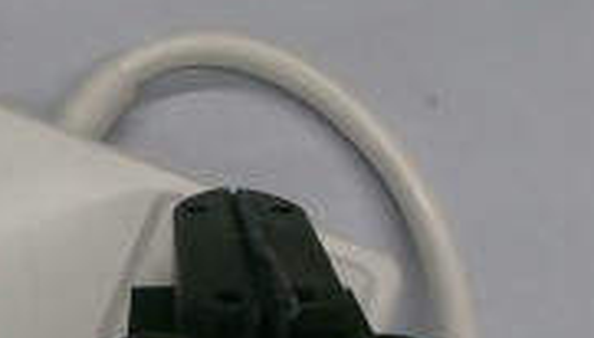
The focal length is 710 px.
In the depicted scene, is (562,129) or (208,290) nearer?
(208,290)

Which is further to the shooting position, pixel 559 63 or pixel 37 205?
pixel 559 63

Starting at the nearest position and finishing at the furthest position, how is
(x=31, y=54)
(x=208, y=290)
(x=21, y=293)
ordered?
1. (x=208, y=290)
2. (x=21, y=293)
3. (x=31, y=54)

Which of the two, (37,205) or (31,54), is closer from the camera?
(37,205)

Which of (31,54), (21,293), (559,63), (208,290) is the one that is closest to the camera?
(208,290)

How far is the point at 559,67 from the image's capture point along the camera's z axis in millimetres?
173

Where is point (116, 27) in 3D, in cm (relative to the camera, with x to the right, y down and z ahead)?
(-4.0, -3.1, 15.4)

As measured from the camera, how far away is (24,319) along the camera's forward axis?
4.10 inches

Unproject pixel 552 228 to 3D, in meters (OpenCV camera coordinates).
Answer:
(0.052, 0.013, 0.157)

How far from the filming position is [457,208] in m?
0.15

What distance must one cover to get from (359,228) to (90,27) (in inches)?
2.82

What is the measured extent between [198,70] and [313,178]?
34 mm

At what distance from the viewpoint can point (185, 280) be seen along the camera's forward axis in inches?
3.25

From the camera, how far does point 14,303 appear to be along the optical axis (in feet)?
0.34

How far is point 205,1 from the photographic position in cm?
16.1

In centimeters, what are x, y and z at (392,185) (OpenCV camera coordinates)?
(1.8, 0.4, 14.7)

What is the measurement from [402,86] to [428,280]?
0.148 ft

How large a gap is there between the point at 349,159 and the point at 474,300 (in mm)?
38

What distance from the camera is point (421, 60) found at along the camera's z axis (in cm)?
16.6

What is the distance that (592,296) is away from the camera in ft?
0.50

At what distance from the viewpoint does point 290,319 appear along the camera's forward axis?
0.08m

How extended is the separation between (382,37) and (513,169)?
0.04m

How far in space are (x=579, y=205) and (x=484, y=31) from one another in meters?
0.04
